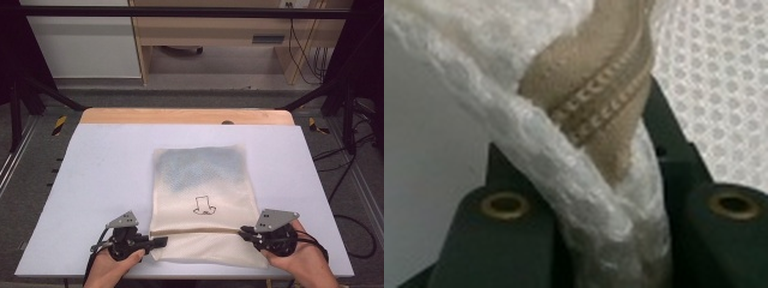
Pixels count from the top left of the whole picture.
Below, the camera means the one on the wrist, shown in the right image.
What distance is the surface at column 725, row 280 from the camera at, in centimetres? 6.1 cm.
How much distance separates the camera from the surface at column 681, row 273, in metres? 0.074 m.
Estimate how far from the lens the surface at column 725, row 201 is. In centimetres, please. 7.2 cm.
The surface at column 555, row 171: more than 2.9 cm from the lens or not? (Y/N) Y.
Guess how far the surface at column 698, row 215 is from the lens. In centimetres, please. 6.9 cm.
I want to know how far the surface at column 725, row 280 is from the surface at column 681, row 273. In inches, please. 0.5 in.
